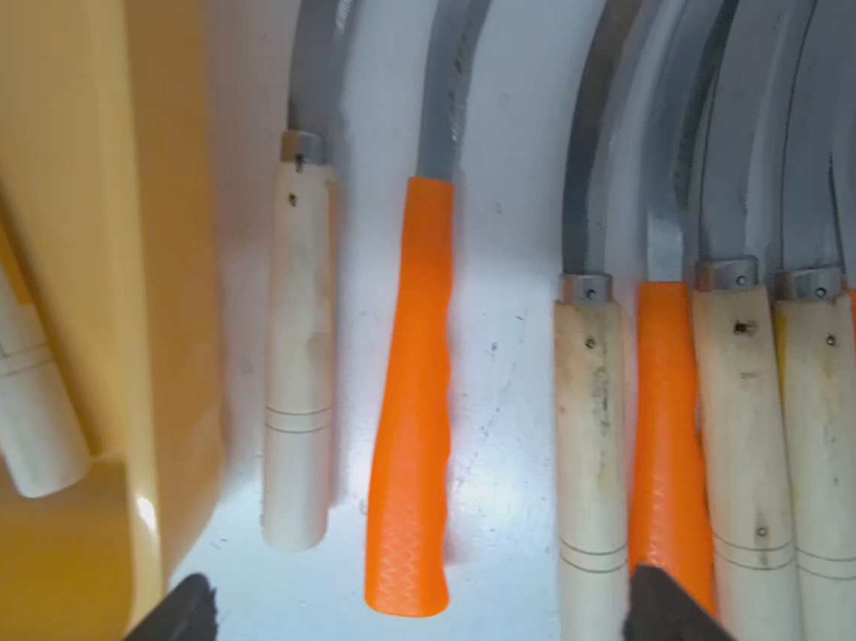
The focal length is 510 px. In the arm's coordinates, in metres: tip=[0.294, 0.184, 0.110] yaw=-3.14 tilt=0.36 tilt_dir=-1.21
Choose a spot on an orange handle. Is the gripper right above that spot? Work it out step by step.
Orange handle: pixel (415, 387)
Where the gripper would land: (412, 430)
Error right in the picture ≈ 0.001 m
Error up in the picture ≈ 0.014 m
Picture right, in the arm's axes = (cos(yaw), sin(yaw)) = (cos(-3.14), sin(-3.14)) = (-1.000, -0.002)
Picture up, in the arm's axes = (-sin(yaw), cos(yaw)) = (0.002, -1.000)
Move = error right × picture right + error up × picture up = 0.001 × (-1.000, -0.002) + 0.014 × (0.002, -1.000) = (-0.001, -0.014) m
Target = tip + move = (0.294, 0.184) + (-0.001, -0.014) = (0.293, 0.170) m
Length of the move = √((-0.001)² + (-0.014)²) = 0.014 m
Lined up (within 0.02 m)? 0.014 < 0.02, so yes
